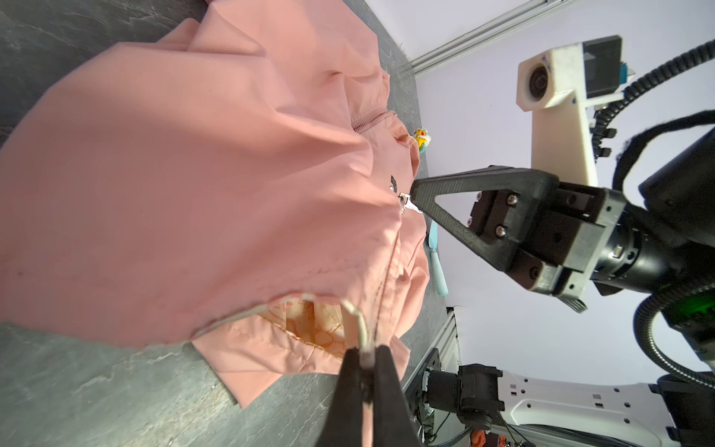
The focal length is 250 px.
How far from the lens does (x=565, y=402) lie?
1.184 feet

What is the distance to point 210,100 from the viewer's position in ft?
0.48

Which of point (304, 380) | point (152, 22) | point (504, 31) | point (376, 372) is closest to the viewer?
point (376, 372)

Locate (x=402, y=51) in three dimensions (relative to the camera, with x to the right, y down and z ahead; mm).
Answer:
(112, -438, 703)

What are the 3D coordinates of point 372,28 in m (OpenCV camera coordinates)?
(0.024, -0.388, 0.546)

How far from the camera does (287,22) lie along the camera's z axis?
22.0 centimetres

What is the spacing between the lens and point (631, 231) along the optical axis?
0.558 ft

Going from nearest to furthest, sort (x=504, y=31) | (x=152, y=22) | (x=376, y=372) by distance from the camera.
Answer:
(x=376, y=372) → (x=152, y=22) → (x=504, y=31)

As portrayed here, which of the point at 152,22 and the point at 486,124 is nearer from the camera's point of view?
the point at 152,22

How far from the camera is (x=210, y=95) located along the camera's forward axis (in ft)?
0.48

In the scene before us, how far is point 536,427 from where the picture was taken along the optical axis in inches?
14.95

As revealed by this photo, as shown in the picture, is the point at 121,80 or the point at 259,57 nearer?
the point at 121,80

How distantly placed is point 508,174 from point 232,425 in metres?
0.27

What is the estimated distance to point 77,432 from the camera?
0.433ft

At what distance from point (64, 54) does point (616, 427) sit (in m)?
0.63

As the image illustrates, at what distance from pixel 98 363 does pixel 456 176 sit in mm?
239

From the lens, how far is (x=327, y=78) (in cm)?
28.7

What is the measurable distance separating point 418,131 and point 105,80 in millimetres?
576

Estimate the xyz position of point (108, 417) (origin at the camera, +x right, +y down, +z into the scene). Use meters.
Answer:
(-0.144, 0.104, 0.142)

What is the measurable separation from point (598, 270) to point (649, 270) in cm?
3.1

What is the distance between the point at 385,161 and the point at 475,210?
0.702 ft

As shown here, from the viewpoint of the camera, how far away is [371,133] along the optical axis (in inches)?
15.17
